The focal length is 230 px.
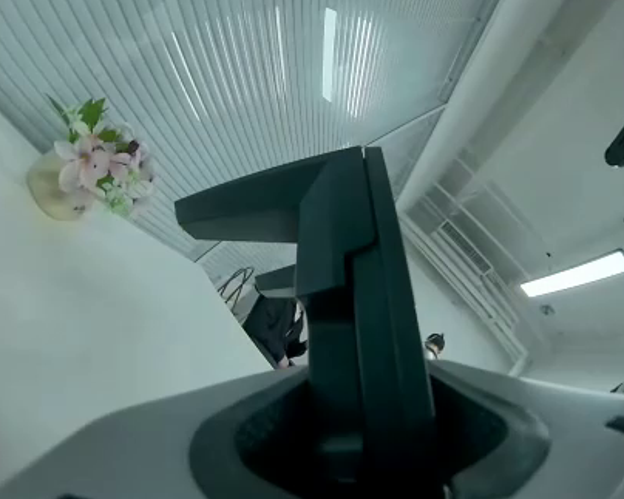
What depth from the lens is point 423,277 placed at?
2.94 m

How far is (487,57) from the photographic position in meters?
0.83

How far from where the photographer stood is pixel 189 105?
0.46 m

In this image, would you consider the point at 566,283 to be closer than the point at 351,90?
No

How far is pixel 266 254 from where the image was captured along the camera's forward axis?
1260mm

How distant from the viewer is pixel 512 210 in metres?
1.99

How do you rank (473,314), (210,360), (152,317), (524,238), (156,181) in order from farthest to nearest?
1. (473,314)
2. (524,238)
3. (156,181)
4. (210,360)
5. (152,317)

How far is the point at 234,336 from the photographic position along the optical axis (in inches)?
28.76

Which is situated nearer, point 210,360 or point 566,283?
point 210,360

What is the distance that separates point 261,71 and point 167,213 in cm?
46.5

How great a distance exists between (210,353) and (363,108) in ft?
3.08

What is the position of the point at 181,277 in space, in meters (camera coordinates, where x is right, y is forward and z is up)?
(-0.390, 0.676, -0.082)

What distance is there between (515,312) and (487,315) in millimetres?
433

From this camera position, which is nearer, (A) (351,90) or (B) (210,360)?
(B) (210,360)

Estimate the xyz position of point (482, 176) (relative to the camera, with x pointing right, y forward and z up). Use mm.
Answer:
(1872, 2084, 830)

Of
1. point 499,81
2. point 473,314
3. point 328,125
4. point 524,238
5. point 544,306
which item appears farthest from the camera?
point 473,314

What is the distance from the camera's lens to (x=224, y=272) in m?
1.03

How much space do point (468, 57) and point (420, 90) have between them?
1.111 feet

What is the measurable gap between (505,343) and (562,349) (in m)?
0.85

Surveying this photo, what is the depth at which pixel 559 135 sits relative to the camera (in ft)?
3.65

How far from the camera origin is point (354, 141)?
0.95m

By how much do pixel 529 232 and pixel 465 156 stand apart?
1178mm

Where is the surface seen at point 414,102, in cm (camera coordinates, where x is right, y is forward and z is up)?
(48.0, 95.8, 73.7)
